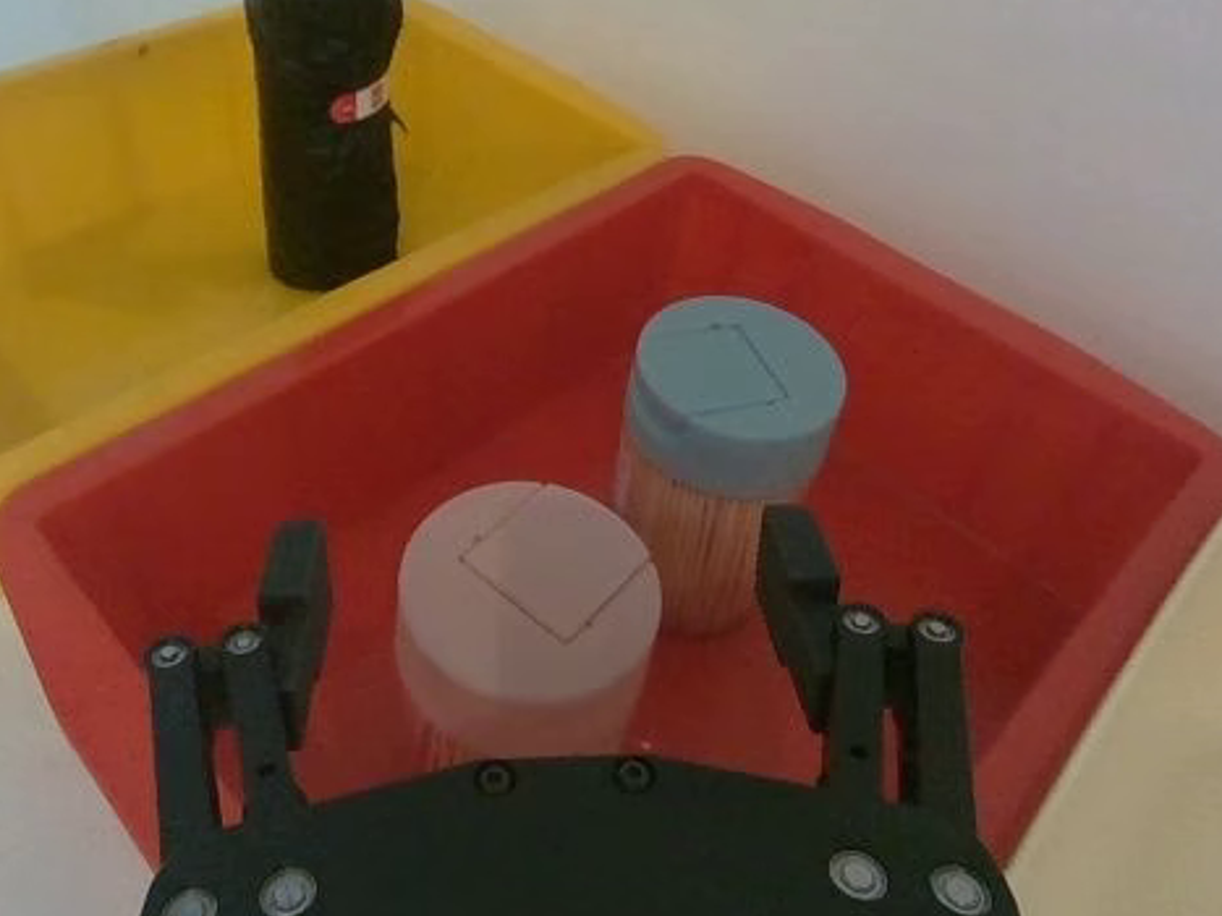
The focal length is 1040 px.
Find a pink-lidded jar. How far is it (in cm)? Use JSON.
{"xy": [545, 577], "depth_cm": 19.4}
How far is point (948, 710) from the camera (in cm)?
13.3
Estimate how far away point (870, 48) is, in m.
0.34
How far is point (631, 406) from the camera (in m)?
0.25
